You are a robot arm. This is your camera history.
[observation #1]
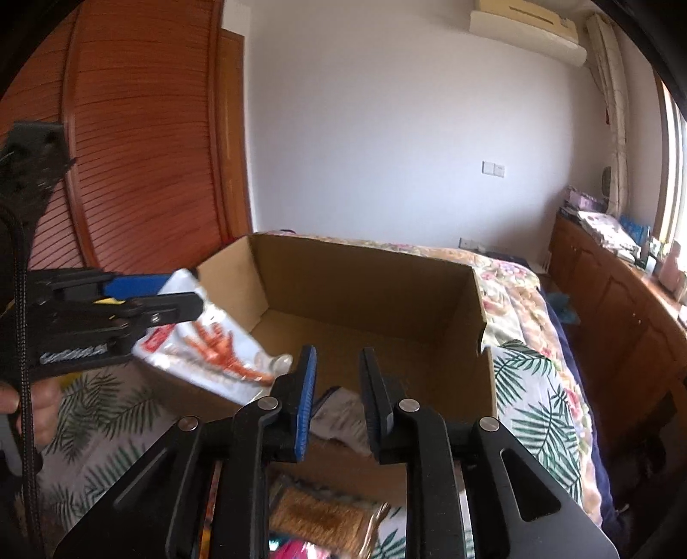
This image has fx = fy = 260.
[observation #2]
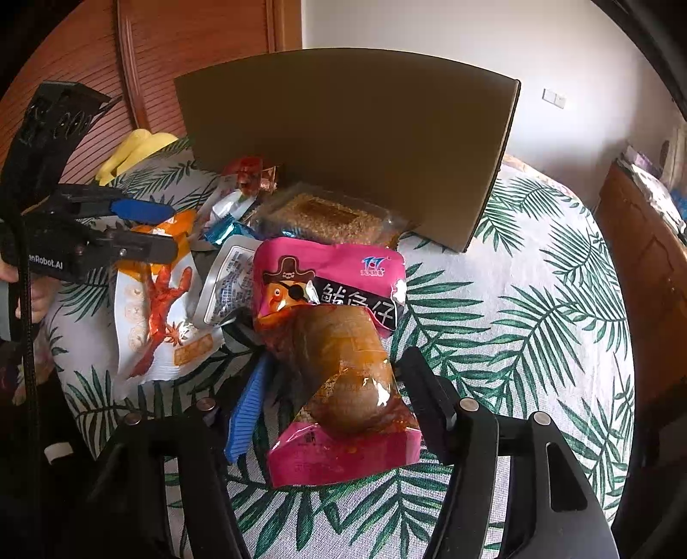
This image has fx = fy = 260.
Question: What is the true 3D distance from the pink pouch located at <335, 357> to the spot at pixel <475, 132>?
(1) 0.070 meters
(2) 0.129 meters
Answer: (2) 0.129 meters

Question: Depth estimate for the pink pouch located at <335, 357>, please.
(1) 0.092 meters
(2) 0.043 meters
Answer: (1) 0.092 meters

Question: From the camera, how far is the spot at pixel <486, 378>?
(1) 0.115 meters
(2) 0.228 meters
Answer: (1) 0.115 meters

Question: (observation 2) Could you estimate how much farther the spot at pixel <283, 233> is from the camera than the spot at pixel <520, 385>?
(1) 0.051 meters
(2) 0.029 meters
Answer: (1) 0.051 meters

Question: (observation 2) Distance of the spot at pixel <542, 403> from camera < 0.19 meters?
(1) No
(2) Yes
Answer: (2) Yes

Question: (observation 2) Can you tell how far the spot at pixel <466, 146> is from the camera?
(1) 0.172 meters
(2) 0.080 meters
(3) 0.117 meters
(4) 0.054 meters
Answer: (3) 0.117 meters

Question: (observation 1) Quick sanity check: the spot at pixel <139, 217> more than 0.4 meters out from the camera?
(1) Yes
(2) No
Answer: (1) Yes

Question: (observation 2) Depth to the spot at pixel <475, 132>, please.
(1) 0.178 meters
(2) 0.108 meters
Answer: (2) 0.108 meters

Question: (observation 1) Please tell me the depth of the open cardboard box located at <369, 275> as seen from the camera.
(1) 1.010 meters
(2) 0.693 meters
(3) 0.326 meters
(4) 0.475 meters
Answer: (3) 0.326 meters

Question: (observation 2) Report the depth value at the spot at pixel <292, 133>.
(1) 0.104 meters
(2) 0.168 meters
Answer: (2) 0.168 meters

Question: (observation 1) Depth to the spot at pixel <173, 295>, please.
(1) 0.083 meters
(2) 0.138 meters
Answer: (2) 0.138 meters

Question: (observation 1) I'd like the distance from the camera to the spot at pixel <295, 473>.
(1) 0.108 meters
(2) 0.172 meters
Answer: (2) 0.172 meters

